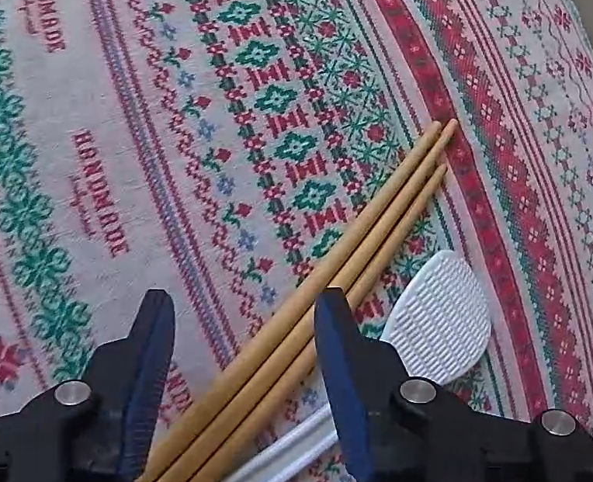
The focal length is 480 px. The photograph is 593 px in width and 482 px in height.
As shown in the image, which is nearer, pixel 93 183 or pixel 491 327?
pixel 93 183

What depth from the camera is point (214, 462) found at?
0.141 metres

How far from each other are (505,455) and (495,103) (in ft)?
0.564

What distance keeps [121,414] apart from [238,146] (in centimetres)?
10.3

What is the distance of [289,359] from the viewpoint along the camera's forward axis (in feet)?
0.503

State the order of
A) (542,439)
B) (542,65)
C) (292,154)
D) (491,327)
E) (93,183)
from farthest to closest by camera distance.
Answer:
(542,65) > (491,327) > (292,154) > (93,183) > (542,439)

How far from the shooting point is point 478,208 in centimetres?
19.2

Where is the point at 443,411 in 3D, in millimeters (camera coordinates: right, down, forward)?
(26, 31, 79)

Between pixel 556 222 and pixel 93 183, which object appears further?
pixel 556 222

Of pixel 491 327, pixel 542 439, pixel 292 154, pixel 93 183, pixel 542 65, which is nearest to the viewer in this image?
pixel 542 439

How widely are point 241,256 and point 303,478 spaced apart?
8.3cm

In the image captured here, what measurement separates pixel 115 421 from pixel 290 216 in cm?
10.0

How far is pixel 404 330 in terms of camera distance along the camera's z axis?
0.163m

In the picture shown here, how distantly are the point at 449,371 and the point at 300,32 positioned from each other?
139 mm

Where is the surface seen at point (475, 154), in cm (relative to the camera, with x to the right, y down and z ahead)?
(7.7, -3.5, 19.3)

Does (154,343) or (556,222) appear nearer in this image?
(154,343)

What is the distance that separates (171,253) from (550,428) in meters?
0.117

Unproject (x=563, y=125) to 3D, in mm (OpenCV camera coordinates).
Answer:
(142, -55, 218)

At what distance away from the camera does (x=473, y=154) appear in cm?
19.3

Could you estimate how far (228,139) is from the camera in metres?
0.156

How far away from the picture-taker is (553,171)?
21.1 cm

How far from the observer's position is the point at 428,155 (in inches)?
7.24

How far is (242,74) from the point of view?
0.526ft
